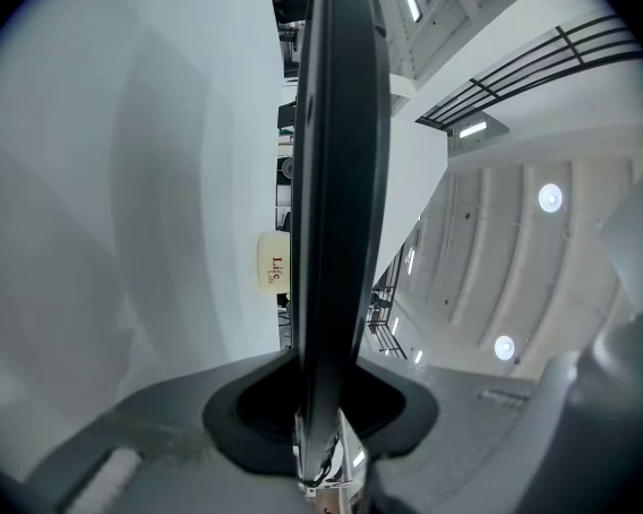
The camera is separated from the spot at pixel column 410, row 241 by 6.9m.
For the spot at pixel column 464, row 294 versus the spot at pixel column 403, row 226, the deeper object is the spot at pixel column 464, row 294.
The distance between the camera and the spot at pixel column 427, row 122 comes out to 2.6m.
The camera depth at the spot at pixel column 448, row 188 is 5.1m.
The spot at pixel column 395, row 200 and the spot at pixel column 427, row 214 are 4.4m apart.
